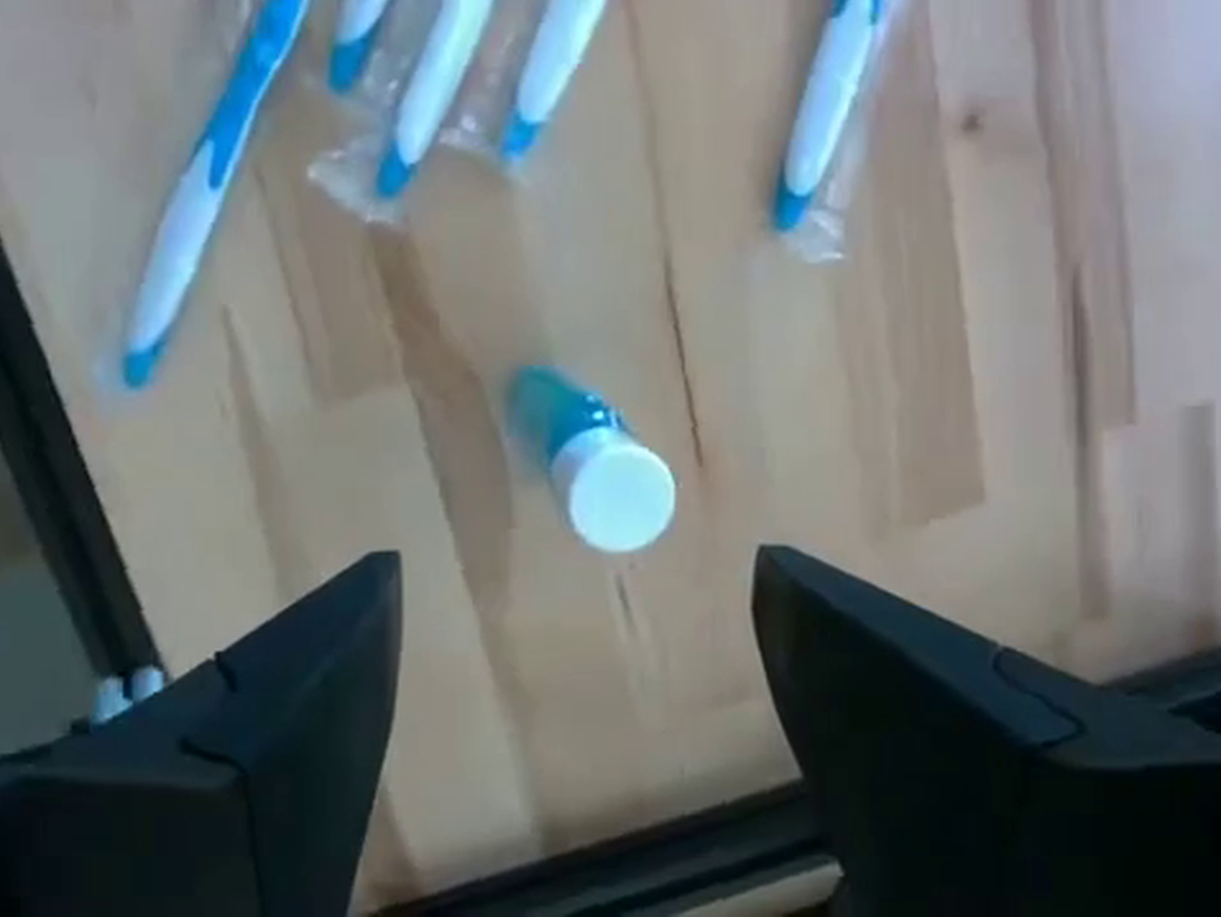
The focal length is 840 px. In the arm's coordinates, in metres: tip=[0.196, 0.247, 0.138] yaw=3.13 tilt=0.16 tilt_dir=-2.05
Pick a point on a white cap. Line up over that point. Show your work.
White cap: at (593, 471)
Spot straight below the gripper: (516, 412)
Gap right in the image ~ 0.010 m
Gap up in the image ~ 0.000 m
Image right, in the arm's axes = (cos(yaw), sin(yaw)) = (cos(3.13), sin(3.13)) = (-1.000, 0.012)
Image up, in the arm's axes = (-sin(yaw), cos(yaw)) = (-0.012, -1.000)
Move = gap right * image right + gap up * image up = 0.010 * (-1.000, 0.012) + 0.000 * (-0.012, -1.000) = (-0.010, 0.000) m
Goal = tip + move = (0.196, 0.247) + (-0.010, 0.000) = (0.186, 0.247) m
Length of the move = sqrt((-0.010)**2 + 0.000**2) = 0.010 m
Lined up already (within 0.02 m)? 0.010 < 0.02, so yes
